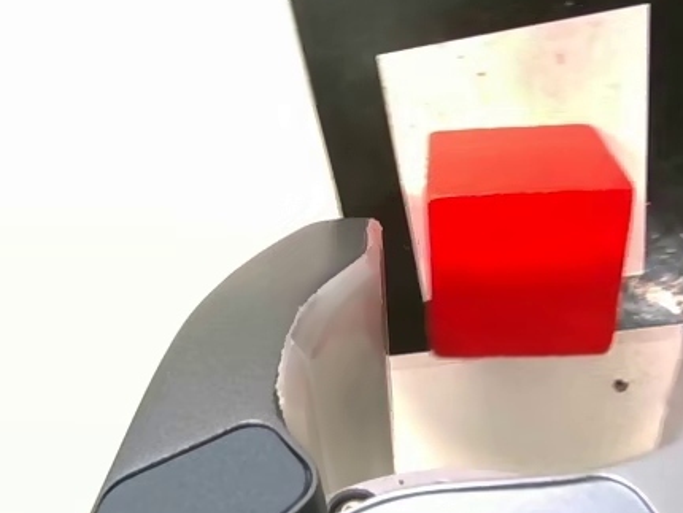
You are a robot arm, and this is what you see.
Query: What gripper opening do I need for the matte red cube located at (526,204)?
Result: 1.5 inches wide.
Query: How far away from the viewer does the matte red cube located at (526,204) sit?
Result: Roughly 4.7 inches from the viewpoint.
